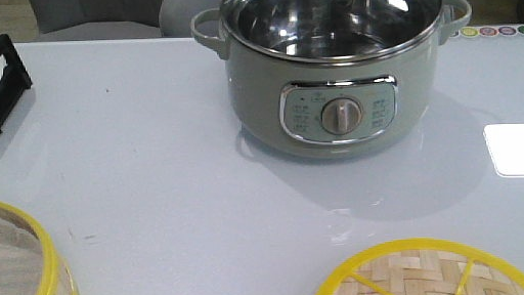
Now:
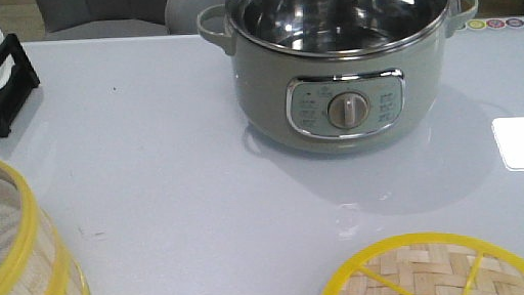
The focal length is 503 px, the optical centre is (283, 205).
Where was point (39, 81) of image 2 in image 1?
[31, 82]
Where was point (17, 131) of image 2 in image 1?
[9, 132]
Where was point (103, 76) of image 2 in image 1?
[96, 78]
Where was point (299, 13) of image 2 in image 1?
[293, 18]
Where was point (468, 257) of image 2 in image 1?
[459, 264]
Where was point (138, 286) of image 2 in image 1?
[129, 290]
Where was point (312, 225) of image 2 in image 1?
[304, 230]
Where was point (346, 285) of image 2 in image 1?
[337, 291]
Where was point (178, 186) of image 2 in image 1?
[170, 190]
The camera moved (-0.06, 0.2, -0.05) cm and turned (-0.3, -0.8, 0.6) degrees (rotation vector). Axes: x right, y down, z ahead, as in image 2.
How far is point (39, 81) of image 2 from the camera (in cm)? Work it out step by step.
In image 1: (31, 82)
Lens distortion: small
Corrected for the turn = (31, 82) rotated by (0.3, 0.8, -0.6) degrees = (38, 83)
Shift in y = 83 − 81 = 2 px, too small to triangulate
Depth ≈ 72.8 cm
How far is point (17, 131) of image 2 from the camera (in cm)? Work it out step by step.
In image 1: (9, 132)
Lens distortion: small
Corrected for the turn = (9, 132) rotated by (0.3, 0.8, -0.6) degrees = (17, 133)
Shift in y = 133 − 131 = 2 px, too small to triangulate
Depth ≈ 65.7 cm
